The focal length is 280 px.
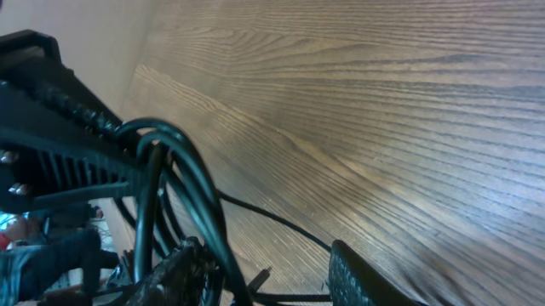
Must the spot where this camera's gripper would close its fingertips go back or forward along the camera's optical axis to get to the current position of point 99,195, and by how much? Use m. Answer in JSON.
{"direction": "forward", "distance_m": 0.040}

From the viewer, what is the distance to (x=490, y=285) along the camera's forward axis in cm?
18.5

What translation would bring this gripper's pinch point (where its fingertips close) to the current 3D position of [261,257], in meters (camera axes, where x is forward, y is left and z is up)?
(0.236, 0.010, -0.092)

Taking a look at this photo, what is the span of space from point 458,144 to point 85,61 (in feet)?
2.898

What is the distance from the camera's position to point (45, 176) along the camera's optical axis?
5.20 inches

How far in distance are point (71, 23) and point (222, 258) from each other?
0.875m

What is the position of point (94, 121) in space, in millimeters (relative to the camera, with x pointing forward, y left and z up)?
(129, 83, 14)

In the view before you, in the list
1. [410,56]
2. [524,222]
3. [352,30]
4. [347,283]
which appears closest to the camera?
[347,283]

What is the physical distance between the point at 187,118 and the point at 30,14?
510 mm

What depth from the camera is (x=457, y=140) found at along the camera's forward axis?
0.215m

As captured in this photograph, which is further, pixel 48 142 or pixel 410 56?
pixel 410 56

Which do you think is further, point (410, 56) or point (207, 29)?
point (207, 29)

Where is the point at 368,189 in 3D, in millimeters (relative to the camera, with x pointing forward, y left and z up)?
(257, -91, -35)

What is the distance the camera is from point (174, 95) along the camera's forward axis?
1.945 ft

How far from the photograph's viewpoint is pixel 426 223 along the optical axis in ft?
0.717

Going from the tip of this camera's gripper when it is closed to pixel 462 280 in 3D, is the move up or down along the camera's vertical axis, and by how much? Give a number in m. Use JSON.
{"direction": "down", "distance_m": 0.058}

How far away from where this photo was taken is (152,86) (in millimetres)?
697

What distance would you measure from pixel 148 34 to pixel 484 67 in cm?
84.0

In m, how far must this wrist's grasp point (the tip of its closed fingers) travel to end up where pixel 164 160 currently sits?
0.062

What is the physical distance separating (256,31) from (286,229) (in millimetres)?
303

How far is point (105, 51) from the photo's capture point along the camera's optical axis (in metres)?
0.774

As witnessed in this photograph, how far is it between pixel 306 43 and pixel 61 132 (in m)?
0.300

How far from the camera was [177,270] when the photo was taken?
69 mm

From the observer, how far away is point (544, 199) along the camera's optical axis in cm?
17.5

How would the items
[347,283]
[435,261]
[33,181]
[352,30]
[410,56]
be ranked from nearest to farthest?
[347,283] < [33,181] < [435,261] < [410,56] < [352,30]

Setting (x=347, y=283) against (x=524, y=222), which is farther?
(x=524, y=222)

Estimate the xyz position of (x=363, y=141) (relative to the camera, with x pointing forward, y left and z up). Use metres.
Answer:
(0.270, -0.091, 0.010)
